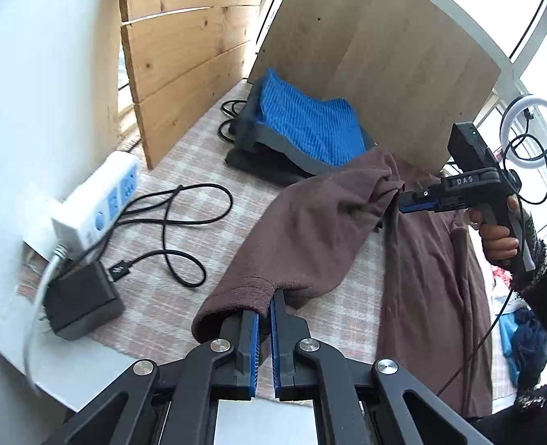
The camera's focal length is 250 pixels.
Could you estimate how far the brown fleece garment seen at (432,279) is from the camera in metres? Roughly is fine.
0.34 metres
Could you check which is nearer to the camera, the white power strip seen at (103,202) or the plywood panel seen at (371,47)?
the white power strip
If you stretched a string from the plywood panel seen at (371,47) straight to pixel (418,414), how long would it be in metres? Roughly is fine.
0.57 metres
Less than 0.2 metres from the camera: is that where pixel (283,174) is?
no
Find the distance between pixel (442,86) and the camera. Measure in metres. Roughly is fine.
0.41 metres
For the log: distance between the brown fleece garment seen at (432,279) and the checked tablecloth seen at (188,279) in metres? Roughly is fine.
0.36 metres
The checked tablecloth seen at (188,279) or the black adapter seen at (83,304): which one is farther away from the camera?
the checked tablecloth
